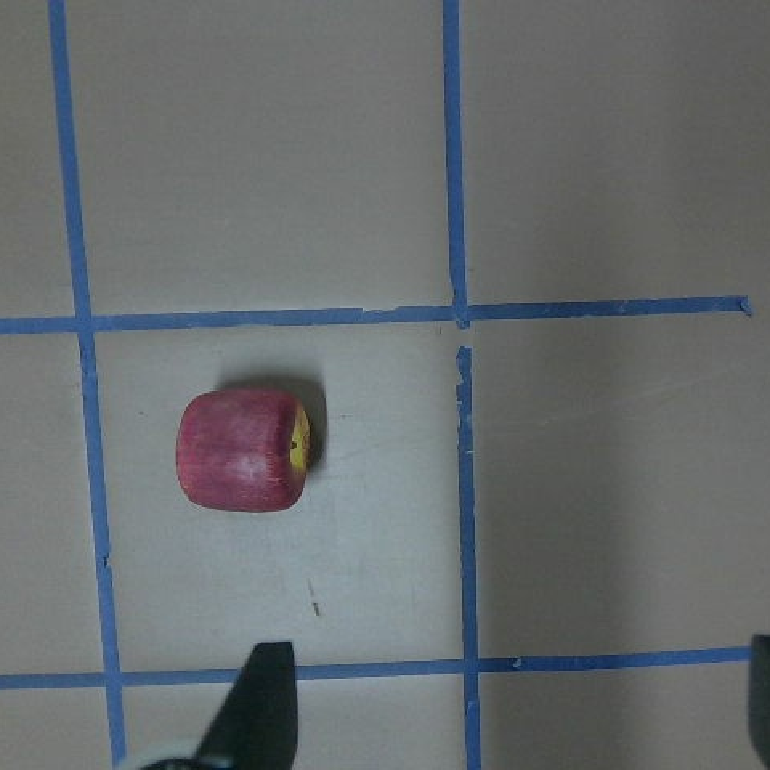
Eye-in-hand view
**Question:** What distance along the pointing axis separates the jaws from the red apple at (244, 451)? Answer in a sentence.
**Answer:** In the pointing direction, the distance still to close between the jaws and the red apple at (244, 451) is 0.268 metres.

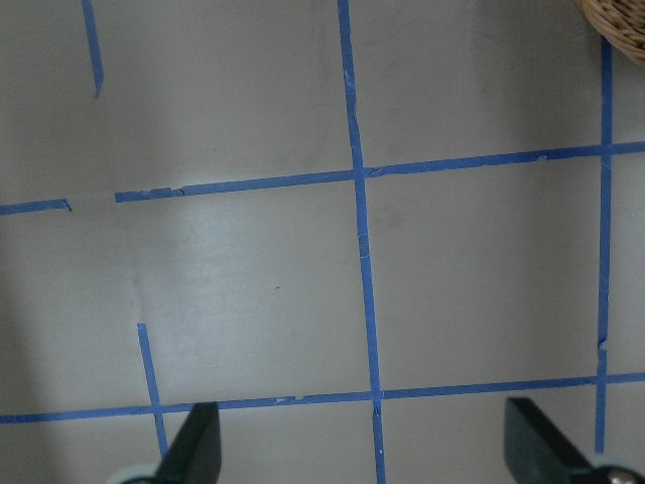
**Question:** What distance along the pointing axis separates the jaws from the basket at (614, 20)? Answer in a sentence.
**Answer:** In the pointing direction, the distance still to close between the jaws and the basket at (614, 20) is 0.213 metres.

